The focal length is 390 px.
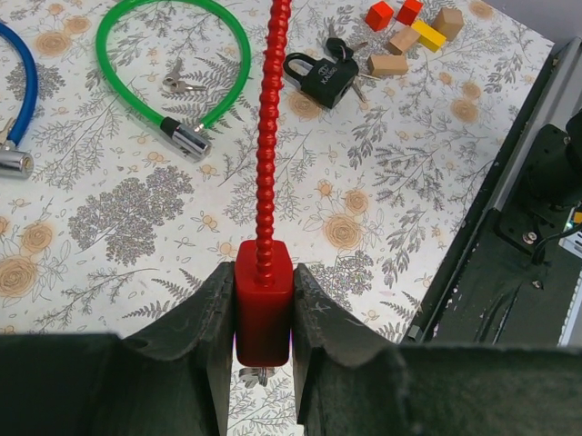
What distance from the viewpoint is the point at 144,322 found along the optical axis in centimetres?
35.2

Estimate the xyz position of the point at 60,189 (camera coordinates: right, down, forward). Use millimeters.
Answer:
(-236, -29, 385)

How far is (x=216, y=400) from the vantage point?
87 millimetres

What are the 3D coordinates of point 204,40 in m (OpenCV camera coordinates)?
(-0.113, -0.230, 0.499)

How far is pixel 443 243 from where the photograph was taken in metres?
0.448

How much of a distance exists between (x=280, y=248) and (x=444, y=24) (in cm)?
56.4

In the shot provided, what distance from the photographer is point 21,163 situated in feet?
1.207

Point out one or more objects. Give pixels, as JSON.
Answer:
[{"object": "bumpy red cable", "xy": [270, 136]}, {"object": "red cable lock", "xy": [263, 318]}]

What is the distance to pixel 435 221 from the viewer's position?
45.8 cm

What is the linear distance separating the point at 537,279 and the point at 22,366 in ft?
1.687

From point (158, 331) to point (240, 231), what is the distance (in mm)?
328

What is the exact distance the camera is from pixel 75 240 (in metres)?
0.368

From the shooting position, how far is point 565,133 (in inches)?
21.24

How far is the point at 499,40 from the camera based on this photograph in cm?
60.9

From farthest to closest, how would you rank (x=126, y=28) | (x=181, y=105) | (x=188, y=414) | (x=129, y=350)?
(x=126, y=28), (x=181, y=105), (x=188, y=414), (x=129, y=350)

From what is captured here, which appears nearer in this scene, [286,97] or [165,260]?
[165,260]

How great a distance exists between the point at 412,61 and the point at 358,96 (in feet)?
0.367

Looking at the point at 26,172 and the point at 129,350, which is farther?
the point at 26,172
